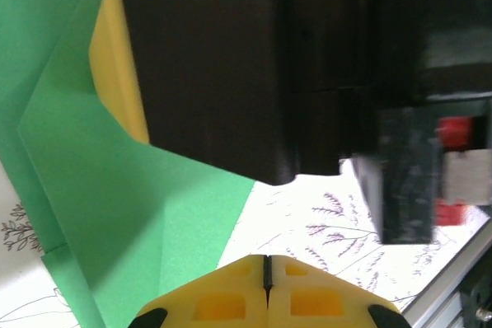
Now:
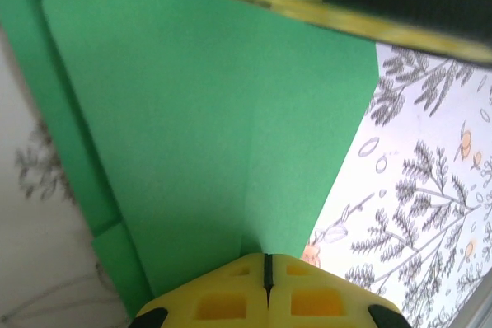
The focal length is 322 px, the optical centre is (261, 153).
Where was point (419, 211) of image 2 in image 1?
[333, 243]
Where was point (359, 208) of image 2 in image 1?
[268, 244]
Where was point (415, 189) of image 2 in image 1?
[327, 226]
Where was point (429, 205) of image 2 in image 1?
[344, 238]
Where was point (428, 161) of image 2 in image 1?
[339, 204]
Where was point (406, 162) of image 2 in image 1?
[315, 207]
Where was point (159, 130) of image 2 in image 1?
[95, 202]
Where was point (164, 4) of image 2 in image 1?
[96, 125]
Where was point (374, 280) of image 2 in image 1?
hidden
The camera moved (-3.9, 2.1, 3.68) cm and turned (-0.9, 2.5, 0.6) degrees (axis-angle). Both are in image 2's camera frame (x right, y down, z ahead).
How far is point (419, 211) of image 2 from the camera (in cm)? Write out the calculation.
Same point in image 1: (333, 243)
Lens distortion: small
With the camera's turn undone = (333, 243) rotated by (0.9, -2.5, -0.6) degrees = (319, 236)
Parallax in x = 319 − 419 = -100 px
Pixels from centre = 319 − 261 = 58 px
Depth = (focal length × move right − pixels from centre × move ahead) / parallax = (322 × (-3.9) − 58 × 3.68) / (-100) = (-1255.8 − 213.44) / (-100) = -1469.24 / (-100) = 14.7 cm
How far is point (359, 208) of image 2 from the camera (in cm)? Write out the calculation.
Same point in image 1: (268, 244)
Lens distortion: small
With the camera's turn undone = (268, 244) rotated by (0.9, -2.5, -0.6) degrees = (255, 239)
Parallax in x = 255 − 359 = -104 px
Pixels from centre = 255 − 261 = -6 px
Depth = (focal length × move right − pixels from centre × move ahead) / parallax = (322 × (-3.9) − (-6) × 3.68) / (-104) = (-1255.8 − (-22.08)) / (-104) = -1233.72 / (-104) = 11.9 cm
